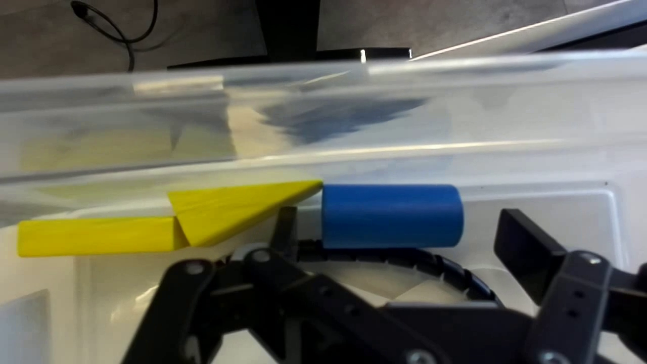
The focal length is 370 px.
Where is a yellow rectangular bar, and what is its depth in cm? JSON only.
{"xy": [99, 236], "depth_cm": 14.9}
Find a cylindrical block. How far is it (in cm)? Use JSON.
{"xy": [392, 217], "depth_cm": 16.2}
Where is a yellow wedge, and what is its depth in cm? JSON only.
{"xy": [230, 210], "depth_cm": 15.3}
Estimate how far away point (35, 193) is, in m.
0.141
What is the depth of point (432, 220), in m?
0.162
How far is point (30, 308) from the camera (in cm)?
15.5
